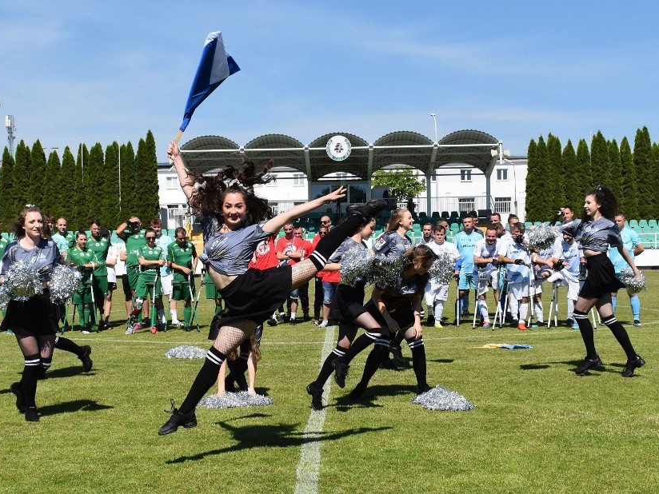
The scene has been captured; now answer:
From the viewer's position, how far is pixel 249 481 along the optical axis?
514 cm

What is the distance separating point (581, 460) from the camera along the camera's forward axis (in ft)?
18.2

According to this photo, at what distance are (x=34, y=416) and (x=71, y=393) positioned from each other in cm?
143

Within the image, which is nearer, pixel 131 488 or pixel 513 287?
pixel 131 488

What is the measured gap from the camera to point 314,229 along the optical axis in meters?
42.7

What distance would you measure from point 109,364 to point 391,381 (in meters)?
4.09

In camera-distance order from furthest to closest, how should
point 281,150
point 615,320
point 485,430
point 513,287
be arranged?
point 281,150 → point 513,287 → point 615,320 → point 485,430

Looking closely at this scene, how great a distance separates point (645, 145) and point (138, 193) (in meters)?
32.2

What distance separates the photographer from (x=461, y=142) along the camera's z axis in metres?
39.3

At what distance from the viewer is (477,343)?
12.6 m

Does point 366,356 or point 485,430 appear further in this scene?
point 366,356

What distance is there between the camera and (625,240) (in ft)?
47.8

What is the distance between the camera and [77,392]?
8754mm

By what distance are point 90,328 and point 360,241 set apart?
23.6 feet

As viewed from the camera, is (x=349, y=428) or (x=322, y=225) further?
(x=322, y=225)

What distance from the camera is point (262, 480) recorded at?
5182 millimetres

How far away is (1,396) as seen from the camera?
851 centimetres

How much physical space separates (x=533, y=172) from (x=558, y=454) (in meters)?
45.4

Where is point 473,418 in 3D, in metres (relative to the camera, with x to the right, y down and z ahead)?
(1.28, 1.53, 6.98)

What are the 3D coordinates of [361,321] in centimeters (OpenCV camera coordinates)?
(31, 73, 764)

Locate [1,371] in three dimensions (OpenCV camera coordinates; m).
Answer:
(-4.31, 1.63, 10.30)

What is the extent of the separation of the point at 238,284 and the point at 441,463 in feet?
6.28

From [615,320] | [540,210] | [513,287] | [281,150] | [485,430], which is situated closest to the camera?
[485,430]
